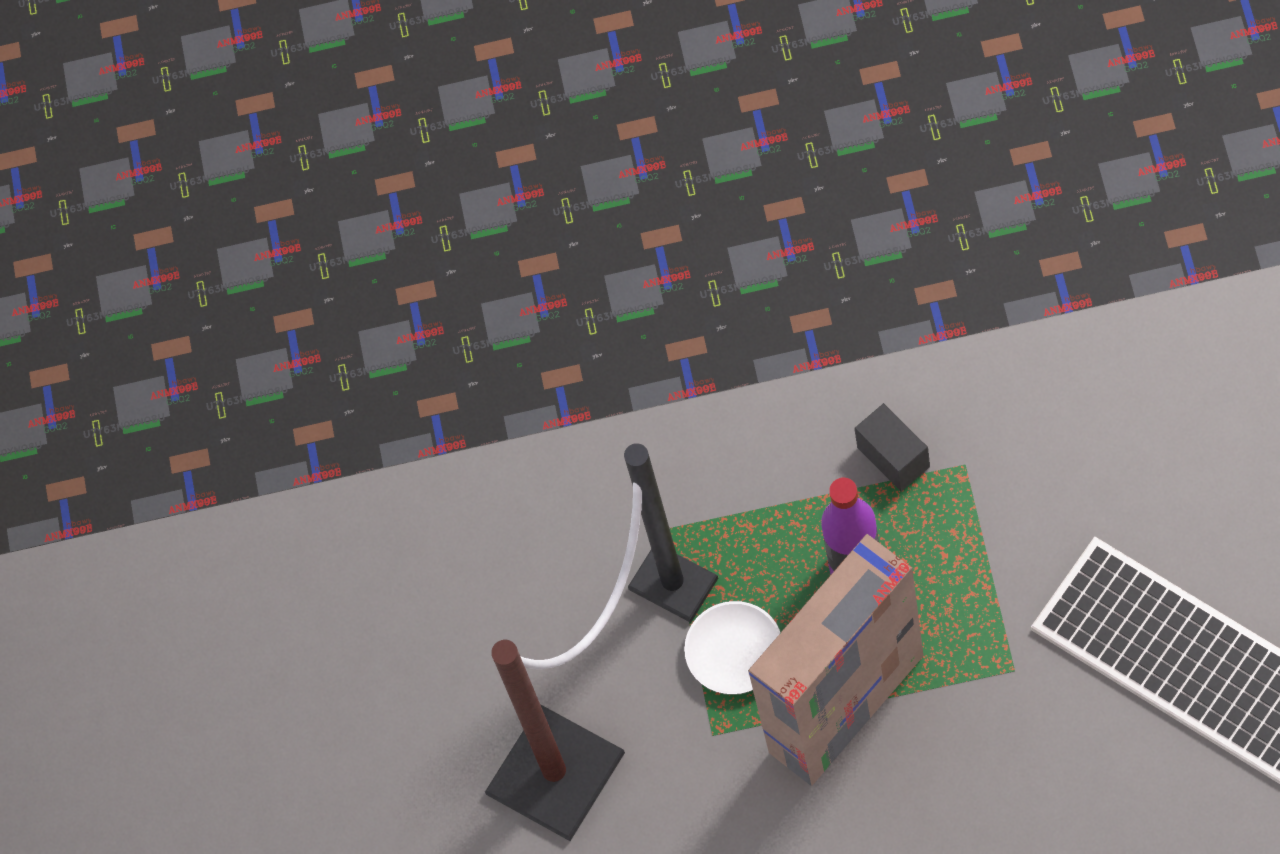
depth of the box near <838, 659>
Answer in m. Just the number.
=> 4.10
What's the distance to the bowl near <728, 645> from the camera position? Answer in m. Just the number.
=> 4.40
Less than 2.1 m between the lens and the keyboard near <1170, 652>? Answer yes or no.
=> no
So how far away from us is pixel <198, 321> in this picture? Answer in m. Just the number.
=> 5.55
How far into the scene is pixel <794, 690>, counting from the camera? Answer in m. Just the number.
=> 4.07
